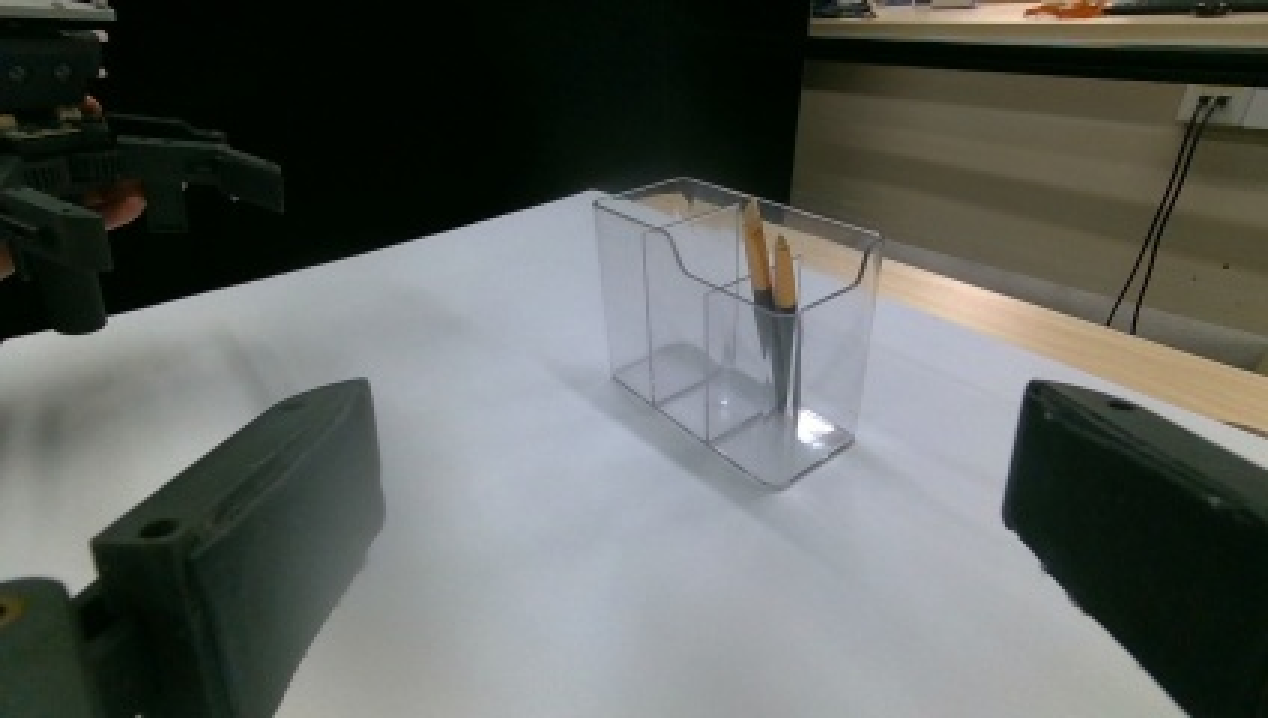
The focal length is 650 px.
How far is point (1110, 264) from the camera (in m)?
1.22
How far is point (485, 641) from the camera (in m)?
0.22
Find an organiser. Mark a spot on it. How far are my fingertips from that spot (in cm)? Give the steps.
Where the fingertips would meet: pixel (684, 395), depth ≈ 11.2 cm
Organiser: pixel (743, 357), depth ≈ 26.0 cm
Forward = object depth − fingertip depth = 26.0 − 11.2 = 14.8 cm
Right of the fingertips ≈ 3.5 cm
Down from the fingertips ≈ -0.7 cm
Distance = √(forward² + right² + down²) = √(14.8² + 3.5² + (-0.7)²) = 15.2 cm
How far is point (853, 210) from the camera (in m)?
1.60
